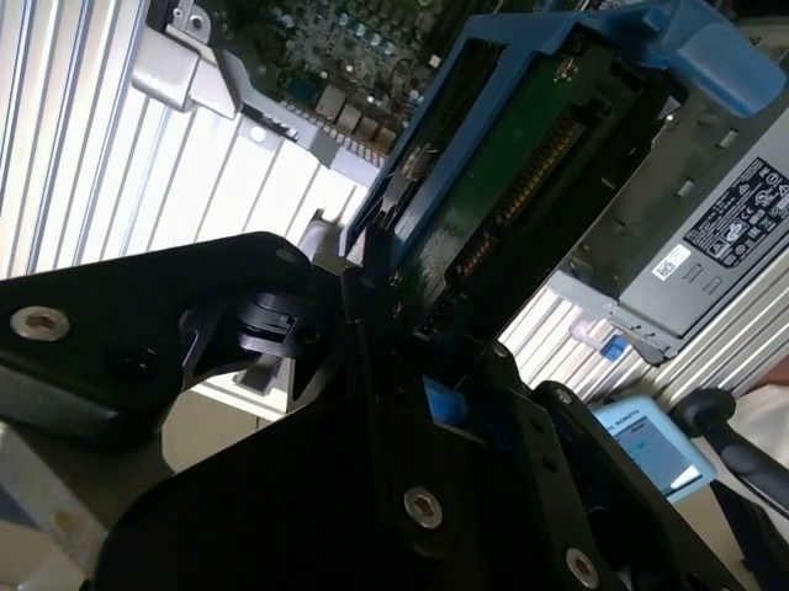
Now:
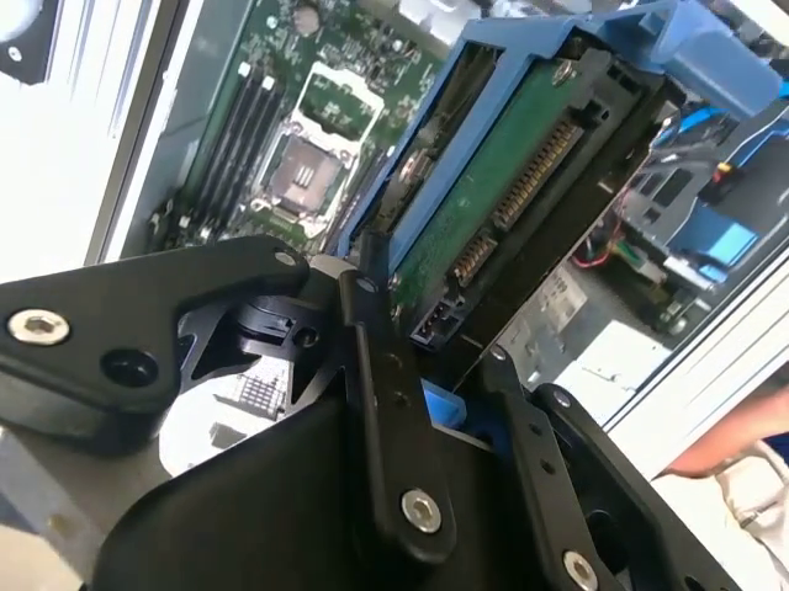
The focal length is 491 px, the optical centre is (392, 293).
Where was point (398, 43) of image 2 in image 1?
out of view
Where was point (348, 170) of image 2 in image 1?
out of view
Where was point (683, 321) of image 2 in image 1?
out of view
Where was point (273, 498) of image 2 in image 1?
on the gripper
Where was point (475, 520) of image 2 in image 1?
on the gripper
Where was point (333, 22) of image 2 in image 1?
out of view
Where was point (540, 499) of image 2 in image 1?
on the gripper
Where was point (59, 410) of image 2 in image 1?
on the gripper
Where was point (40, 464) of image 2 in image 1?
on the gripper
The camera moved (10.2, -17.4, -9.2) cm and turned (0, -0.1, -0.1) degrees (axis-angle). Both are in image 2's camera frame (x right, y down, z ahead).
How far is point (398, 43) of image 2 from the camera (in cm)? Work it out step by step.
Same point in image 1: out of view, so can't triangulate
Depth ~ 40.7 cm
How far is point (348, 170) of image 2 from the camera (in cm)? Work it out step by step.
Same point in image 1: out of view, so can't triangulate
Depth ~ 45.3 cm
